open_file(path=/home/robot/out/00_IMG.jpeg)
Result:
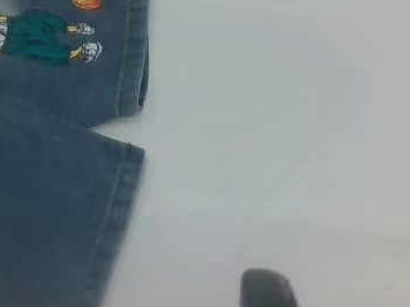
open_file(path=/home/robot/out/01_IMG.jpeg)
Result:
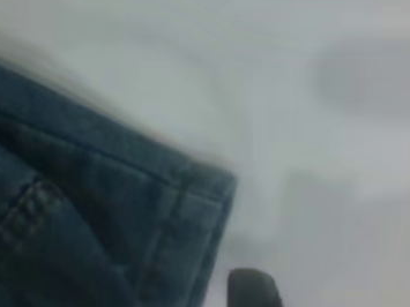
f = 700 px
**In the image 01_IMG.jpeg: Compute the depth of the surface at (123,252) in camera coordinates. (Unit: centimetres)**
31.6

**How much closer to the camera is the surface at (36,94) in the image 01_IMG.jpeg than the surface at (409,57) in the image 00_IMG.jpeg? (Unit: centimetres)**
30.0

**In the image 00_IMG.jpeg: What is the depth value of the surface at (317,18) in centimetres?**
65.1

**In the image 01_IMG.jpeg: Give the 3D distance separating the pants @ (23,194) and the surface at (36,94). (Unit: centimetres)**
4.7

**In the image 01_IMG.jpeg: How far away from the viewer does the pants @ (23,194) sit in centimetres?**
31.7

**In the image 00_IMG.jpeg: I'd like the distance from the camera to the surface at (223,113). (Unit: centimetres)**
57.6

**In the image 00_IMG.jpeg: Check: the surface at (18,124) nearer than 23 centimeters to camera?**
no

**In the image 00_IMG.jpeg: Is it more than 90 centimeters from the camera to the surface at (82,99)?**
no

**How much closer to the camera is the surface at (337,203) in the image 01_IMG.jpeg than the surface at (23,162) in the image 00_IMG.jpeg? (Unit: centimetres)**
21.6

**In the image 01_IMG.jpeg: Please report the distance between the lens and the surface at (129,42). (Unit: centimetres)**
32.3

